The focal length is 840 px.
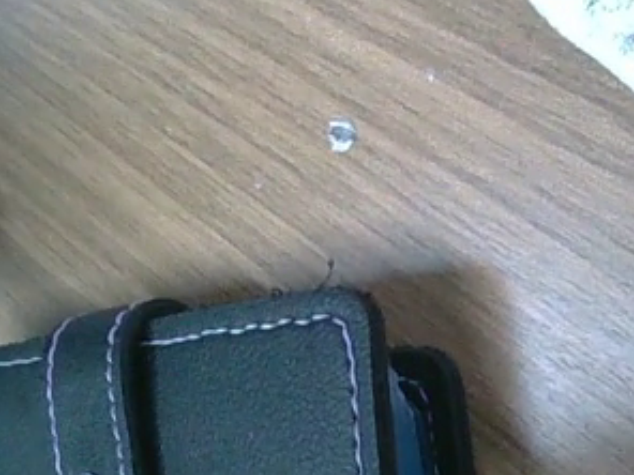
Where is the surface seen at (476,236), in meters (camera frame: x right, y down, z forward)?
(0.019, 0.000, 0.101)

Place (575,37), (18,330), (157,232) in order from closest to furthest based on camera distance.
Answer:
(575,37) → (157,232) → (18,330)

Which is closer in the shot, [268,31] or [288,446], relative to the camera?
[288,446]

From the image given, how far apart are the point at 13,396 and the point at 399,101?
83 millimetres

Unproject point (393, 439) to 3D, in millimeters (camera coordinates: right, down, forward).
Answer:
(9, 23, 94)

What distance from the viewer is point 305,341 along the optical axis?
3.92 inches

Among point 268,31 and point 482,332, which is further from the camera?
point 268,31

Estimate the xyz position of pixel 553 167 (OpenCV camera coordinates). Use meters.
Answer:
(0.027, -0.008, 0.094)

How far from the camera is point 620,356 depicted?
0.09m

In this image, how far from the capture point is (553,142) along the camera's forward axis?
0.307ft

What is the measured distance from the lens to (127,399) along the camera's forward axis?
11.9cm

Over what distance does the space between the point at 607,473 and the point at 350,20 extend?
0.07 m

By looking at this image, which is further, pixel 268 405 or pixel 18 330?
pixel 18 330

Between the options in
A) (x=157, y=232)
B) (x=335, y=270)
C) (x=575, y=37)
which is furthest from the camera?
(x=157, y=232)

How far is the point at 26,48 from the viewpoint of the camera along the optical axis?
168 mm

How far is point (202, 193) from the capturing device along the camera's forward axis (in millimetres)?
136

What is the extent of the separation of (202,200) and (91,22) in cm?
4.1

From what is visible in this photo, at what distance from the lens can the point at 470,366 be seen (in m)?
0.10

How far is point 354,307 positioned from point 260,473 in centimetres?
2.6

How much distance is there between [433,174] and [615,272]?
27 mm

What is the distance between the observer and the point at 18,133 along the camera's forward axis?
0.17 meters

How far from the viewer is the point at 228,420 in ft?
0.36
